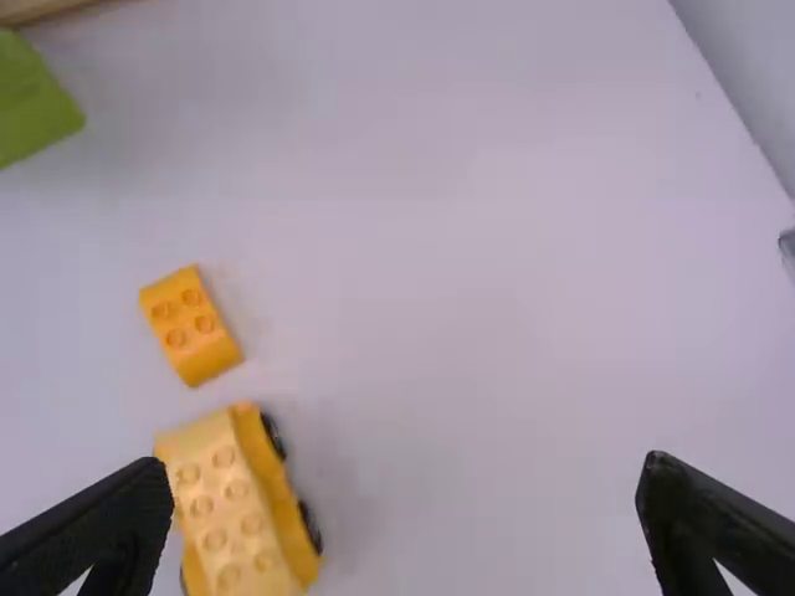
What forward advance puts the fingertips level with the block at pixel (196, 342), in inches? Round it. approximately 5 in
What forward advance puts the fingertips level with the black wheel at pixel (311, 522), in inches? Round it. approximately 4 in
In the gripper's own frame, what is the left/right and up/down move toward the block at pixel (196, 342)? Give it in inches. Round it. left: 4 in, then down: 2 in
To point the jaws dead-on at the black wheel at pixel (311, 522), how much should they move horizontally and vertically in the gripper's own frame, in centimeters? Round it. left: 4 cm, then down: 12 cm
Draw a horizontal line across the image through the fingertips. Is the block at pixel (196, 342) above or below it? above
